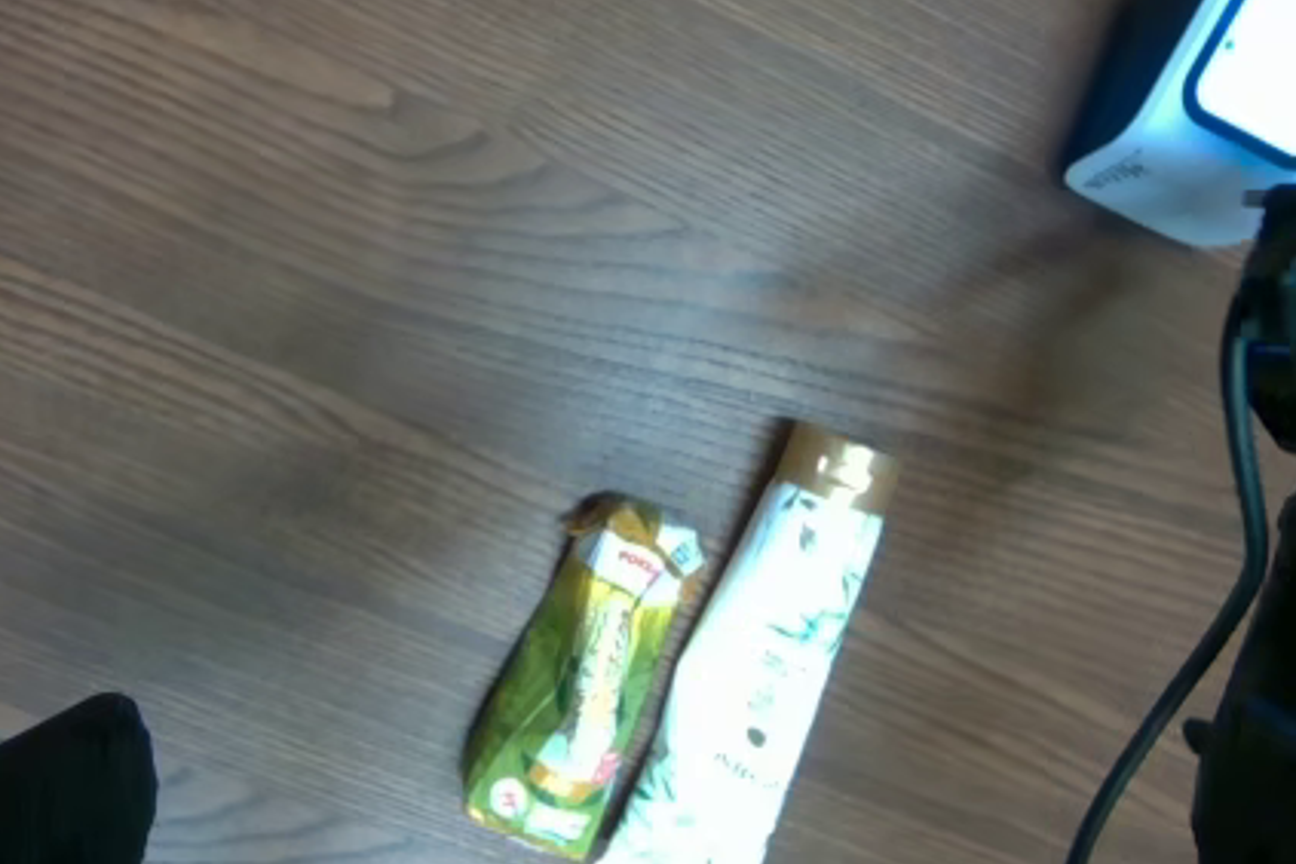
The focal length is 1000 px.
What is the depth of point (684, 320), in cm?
42.8
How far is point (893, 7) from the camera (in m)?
0.44
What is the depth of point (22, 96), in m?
0.38
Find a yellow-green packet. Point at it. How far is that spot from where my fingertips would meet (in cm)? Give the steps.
Where the fingertips would meet: at (649, 754), depth ≈ 9.5 cm
Yellow-green packet: at (562, 715), depth ≈ 37.8 cm
Ahead = object depth − fingertip depth = 37.8 − 9.5 = 28.3 cm
Right of the fingertips ≈ -3.6 cm
Down from the fingertips ≈ 8.5 cm
Total distance = √(ahead² + right² + down²) = √(28.3² + (-3.6)² + 8.5²) = 29.8 cm
